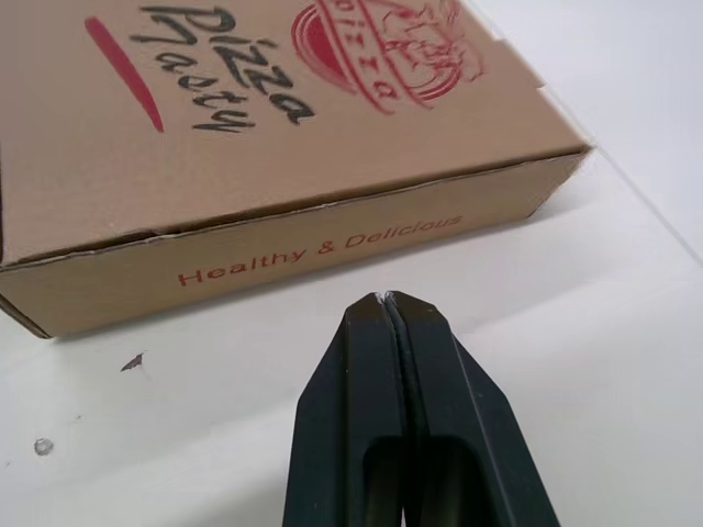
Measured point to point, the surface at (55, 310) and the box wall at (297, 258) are 6.9 cm apart.
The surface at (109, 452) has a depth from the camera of 11.9 cm.
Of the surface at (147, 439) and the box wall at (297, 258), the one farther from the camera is the box wall at (297, 258).
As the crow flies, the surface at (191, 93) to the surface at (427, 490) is 12.6 cm.
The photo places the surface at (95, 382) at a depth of 12.7 cm.
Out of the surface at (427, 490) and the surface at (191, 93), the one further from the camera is the surface at (191, 93).
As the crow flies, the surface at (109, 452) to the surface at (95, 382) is 2.1 cm.
